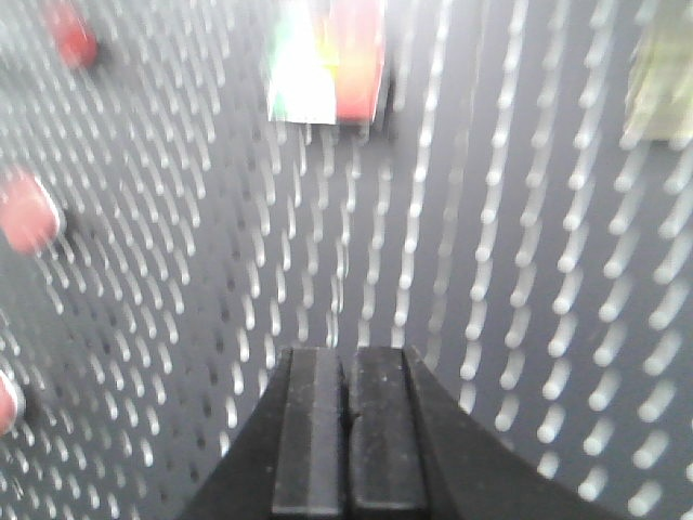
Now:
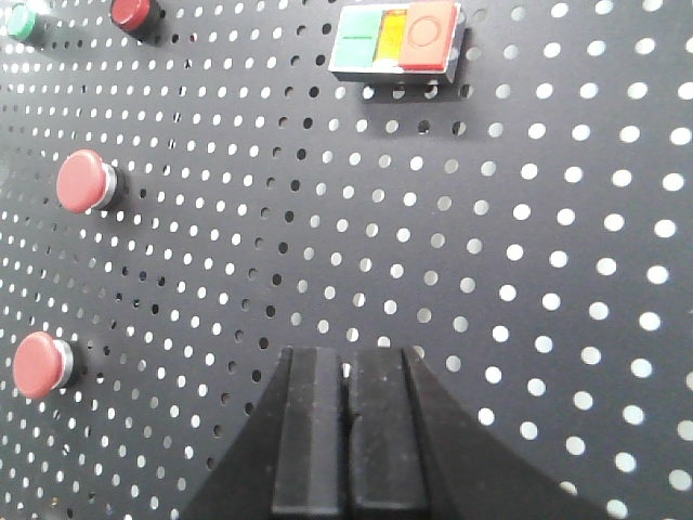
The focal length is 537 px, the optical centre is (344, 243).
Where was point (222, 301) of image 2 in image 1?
[173, 340]
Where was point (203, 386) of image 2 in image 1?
[155, 424]
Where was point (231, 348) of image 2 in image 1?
[182, 386]
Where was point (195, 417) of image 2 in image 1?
[148, 455]
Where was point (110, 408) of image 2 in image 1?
[64, 450]
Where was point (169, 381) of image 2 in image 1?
[122, 421]
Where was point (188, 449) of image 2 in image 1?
[142, 487]
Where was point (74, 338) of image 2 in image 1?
[26, 381]
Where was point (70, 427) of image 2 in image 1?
[24, 471]
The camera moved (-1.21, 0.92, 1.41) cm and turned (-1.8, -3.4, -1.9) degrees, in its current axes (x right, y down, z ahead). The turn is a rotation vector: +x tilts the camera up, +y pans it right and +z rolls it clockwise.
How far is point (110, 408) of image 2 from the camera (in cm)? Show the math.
In image 1: (64, 450)
Lens distortion: small
With the camera's turn undone = (64, 450) rotated by (1.8, 3.4, 1.9) degrees = (100, 417)
Disparity in x = 100 - 110 = -10 px
Pixels from centre = 100 - 344 = -244 px
Depth = (focal length × move right - pixels from centre × move ahead) / disparity = (537 × (-1.21) - (-244) × 1.41) / (-10) = (-649.77 - (-344.04)) / (-10) = -305.73 / (-10) = 30.6 cm
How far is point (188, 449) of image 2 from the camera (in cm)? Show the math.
In image 1: (142, 487)
Lens distortion: small
With the camera's turn undone = (142, 487) rotated by (1.8, 3.4, 1.9) degrees = (173, 456)
Disparity in x = 173 - 188 = -15 px
Pixels from centre = 173 - 344 = -171 px
Depth = (focal length × move right - pixels from centre × move ahead) / disparity = (537 × (-1.21) - (-171) × 1.41) / (-15) = (-649.77 - (-241.11)) / (-15) = -408.66 / (-15) = 27.2 cm
